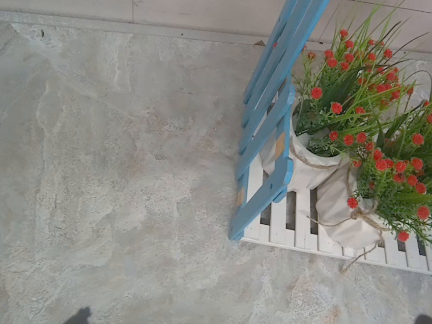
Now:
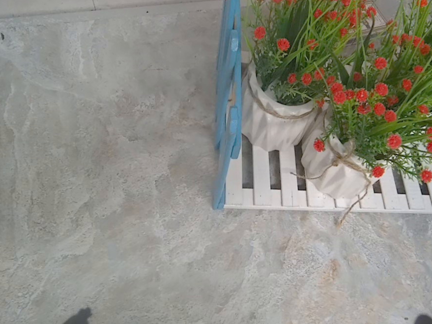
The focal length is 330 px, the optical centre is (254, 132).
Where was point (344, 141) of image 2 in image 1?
[365, 198]
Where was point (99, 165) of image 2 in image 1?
[124, 178]
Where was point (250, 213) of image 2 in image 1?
[263, 249]
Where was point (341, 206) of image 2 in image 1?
[348, 255]
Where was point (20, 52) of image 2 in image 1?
[59, 52]
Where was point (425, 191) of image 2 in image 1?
[422, 252]
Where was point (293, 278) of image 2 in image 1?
[297, 318]
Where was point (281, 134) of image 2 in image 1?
[304, 179]
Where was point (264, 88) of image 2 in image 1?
[297, 135]
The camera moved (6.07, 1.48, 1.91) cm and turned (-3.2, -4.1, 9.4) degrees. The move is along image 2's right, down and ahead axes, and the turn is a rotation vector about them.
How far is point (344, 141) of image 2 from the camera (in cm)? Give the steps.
In image 1: (365, 198)
Lens distortion: small
Corrected for the turn = (365, 198) rotated by (3.2, 4.1, -9.4) degrees = (399, 159)
Shift in x = 399 - 344 = 55 px
Pixels from centre = 399 - 254 = 145 px
Depth = (focal length × move right - pixels from centre × move ahead) / shift = (330 × 6.07 - 145 × 1.91) / 55 = (2003.1 - 276.95) / 55 = 1726.15 / 55 = 31.4 cm
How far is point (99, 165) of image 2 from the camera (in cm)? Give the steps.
In image 1: (124, 178)
Lens distortion: small
Corrected for the turn = (124, 178) rotated by (3.2, 4.1, -9.4) degrees = (159, 177)
Shift in x = 159 - 99 = 60 px
Pixels from centre = 159 - 254 = -95 px
Depth = (focal length × move right - pixels from centre × move ahead) / shift = (330 × 6.07 - (-95) × 1.91) / 60 = (2003.1 - (-181.45)) / 60 = 2184.55 / 60 = 36.4 cm
